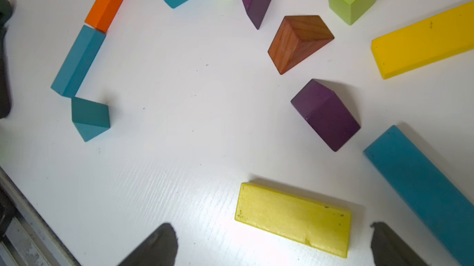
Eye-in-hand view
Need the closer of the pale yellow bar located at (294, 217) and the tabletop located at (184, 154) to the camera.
the pale yellow bar
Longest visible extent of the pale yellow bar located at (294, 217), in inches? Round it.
about 3 inches
